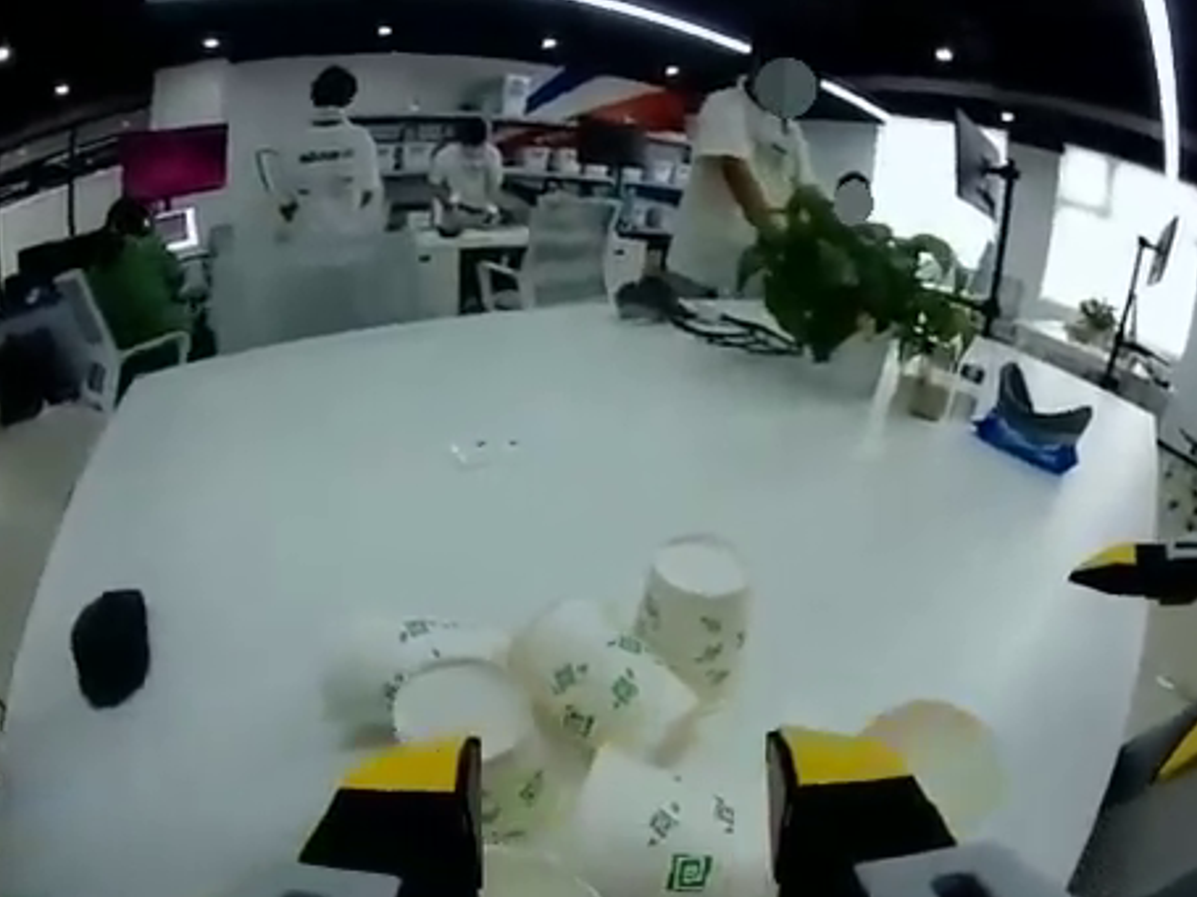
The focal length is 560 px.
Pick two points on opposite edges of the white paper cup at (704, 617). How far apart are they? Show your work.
Real size: about 5.5 cm
Edges: (643, 602), (745, 628)
Size in pixels = sqrt((745 - 643)^2 + (628 - 602)^2) = 105 px
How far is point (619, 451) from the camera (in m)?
0.58
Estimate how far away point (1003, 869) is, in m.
0.04
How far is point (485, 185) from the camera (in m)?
3.61
